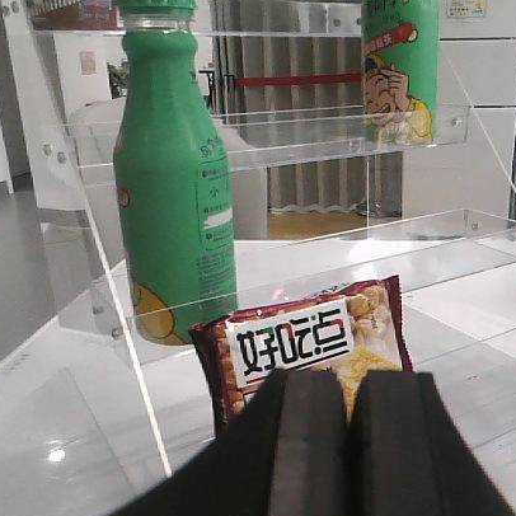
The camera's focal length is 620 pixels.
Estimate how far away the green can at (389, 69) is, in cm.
52.5
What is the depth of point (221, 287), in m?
0.384
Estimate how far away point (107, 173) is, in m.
0.397
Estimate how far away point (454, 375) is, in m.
0.548
